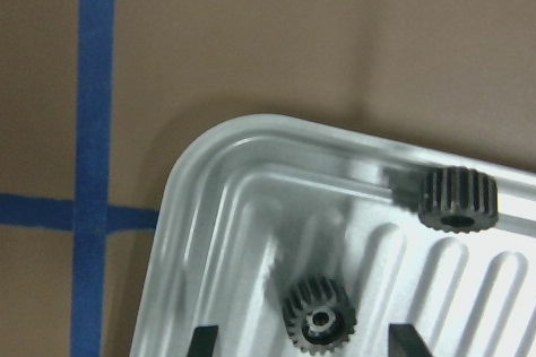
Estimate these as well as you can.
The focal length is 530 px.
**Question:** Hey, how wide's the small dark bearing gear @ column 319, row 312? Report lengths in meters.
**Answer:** 0.021 meters.

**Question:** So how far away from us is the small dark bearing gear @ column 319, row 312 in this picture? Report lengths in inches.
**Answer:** 6.3 inches.

